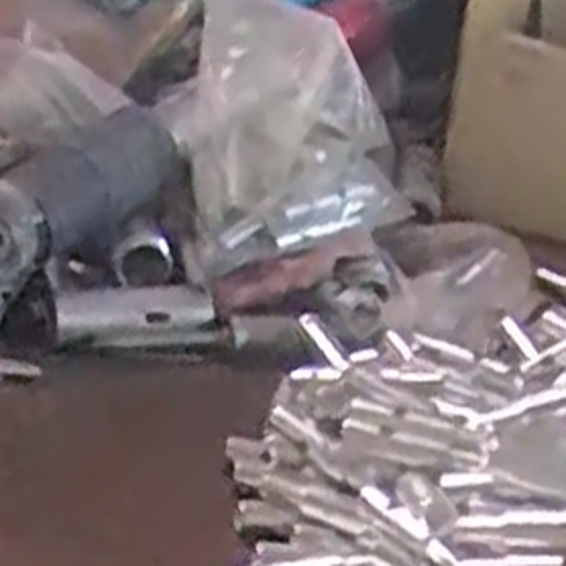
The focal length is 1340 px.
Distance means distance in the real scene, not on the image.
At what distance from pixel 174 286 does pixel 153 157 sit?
0.06 metres

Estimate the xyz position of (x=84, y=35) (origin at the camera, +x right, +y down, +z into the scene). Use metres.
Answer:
(-0.103, -0.128, 0.699)

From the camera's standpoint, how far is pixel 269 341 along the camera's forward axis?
1.902 ft

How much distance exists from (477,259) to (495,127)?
0.10m

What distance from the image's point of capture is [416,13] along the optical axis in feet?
2.60

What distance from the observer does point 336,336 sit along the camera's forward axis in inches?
22.94

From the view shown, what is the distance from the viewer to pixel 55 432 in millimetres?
510

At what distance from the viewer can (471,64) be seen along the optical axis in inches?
27.68

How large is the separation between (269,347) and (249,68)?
0.495ft

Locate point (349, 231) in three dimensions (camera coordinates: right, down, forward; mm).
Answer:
(29, -23, 612)

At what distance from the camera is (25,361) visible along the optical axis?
553mm

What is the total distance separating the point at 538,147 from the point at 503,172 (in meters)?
0.02

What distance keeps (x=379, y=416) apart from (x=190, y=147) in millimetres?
218

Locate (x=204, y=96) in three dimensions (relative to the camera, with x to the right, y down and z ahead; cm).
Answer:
(-3.7, -8.7, 64.1)

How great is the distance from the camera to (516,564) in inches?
16.04

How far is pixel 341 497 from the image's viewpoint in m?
0.48

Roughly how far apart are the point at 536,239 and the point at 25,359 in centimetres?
29.5

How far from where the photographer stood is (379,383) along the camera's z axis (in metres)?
0.49
